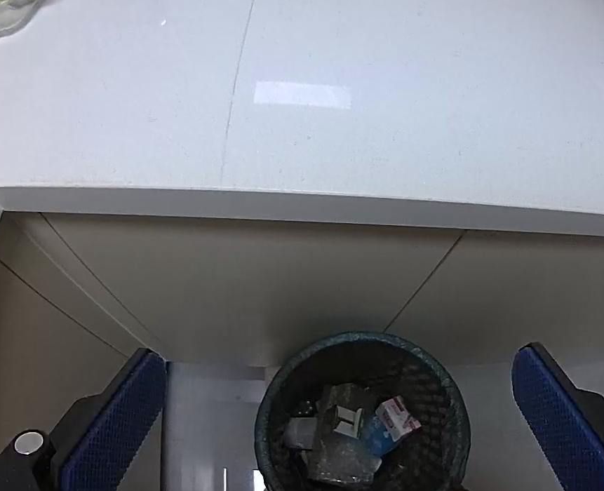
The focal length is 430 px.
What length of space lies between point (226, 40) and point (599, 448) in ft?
1.276

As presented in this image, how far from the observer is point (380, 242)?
39.0cm

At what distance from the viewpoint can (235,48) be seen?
35.0cm

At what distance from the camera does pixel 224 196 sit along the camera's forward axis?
290 millimetres

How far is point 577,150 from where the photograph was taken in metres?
0.321

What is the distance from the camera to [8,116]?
0.309m

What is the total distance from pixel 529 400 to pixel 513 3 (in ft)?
1.708

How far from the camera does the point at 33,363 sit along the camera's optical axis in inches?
15.49

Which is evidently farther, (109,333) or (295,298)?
(109,333)

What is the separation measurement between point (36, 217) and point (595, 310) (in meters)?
0.782

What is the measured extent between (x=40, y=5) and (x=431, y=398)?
740mm

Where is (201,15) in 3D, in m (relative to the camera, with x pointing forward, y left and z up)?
(0.372, 0.102, 0.223)

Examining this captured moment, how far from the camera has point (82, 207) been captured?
0.302 meters

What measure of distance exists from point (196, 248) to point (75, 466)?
1.126 feet

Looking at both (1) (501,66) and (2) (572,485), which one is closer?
(2) (572,485)

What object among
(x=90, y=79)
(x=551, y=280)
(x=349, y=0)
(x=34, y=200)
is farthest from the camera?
(x=551, y=280)

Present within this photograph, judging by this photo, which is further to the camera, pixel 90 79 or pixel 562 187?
pixel 90 79

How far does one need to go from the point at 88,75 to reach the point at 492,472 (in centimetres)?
115.2

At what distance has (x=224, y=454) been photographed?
93.3cm

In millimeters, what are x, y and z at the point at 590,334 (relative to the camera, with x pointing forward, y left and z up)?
(736, -592, -190)

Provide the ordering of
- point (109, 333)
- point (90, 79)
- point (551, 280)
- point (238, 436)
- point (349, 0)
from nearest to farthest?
point (90, 79), point (349, 0), point (551, 280), point (109, 333), point (238, 436)

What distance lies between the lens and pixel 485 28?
393 millimetres

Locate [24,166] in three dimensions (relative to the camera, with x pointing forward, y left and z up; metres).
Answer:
(0.286, 0.220, 0.060)
